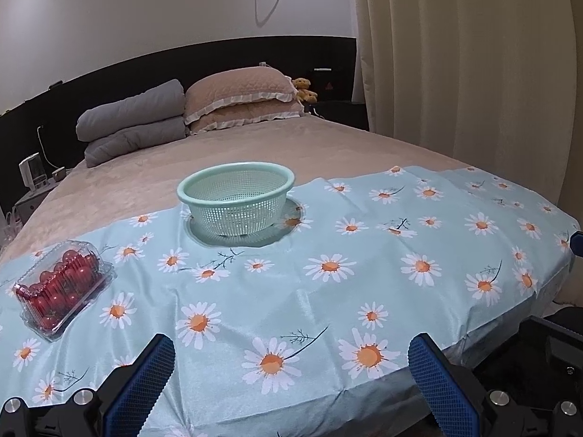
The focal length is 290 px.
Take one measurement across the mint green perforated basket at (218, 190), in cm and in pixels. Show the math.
Physical size: about 15.3 cm
Edges: (187, 205), (286, 194)
Size in pixels = sqrt((286 - 187)^2 + (205 - 194)^2) = 100 px
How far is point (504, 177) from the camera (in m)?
1.003
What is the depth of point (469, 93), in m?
1.012
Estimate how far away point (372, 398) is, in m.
0.268
